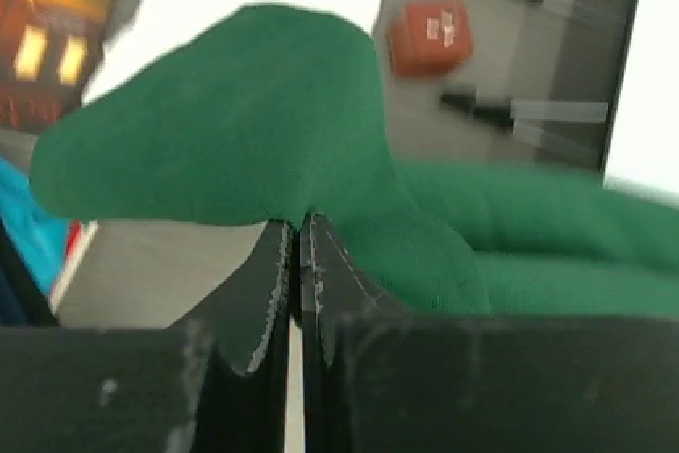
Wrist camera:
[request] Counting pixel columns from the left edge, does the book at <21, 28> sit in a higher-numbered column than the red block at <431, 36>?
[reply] no
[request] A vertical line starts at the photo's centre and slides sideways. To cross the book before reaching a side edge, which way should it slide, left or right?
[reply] left
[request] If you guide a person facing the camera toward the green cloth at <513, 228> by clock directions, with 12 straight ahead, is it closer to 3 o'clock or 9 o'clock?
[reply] 9 o'clock
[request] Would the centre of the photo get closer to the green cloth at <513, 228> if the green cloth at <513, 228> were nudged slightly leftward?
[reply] yes
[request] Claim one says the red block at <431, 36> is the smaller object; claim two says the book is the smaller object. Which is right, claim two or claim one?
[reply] claim one
